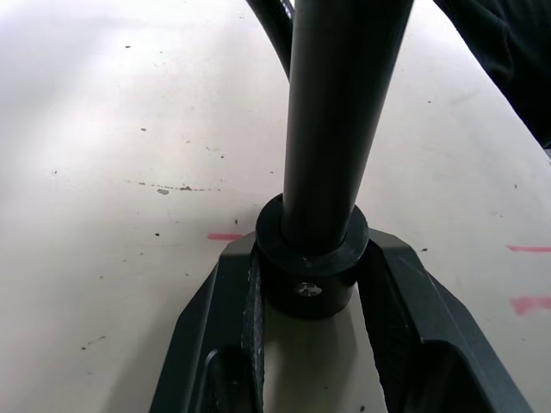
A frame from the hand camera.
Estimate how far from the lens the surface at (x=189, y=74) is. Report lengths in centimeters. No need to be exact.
17 centimeters
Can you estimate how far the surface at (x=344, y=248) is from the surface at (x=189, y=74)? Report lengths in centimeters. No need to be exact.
14 centimeters
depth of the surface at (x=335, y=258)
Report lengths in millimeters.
76 millimeters
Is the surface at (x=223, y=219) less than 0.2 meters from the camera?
yes
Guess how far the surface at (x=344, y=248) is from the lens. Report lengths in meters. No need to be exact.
0.08 meters
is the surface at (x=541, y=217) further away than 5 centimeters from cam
yes
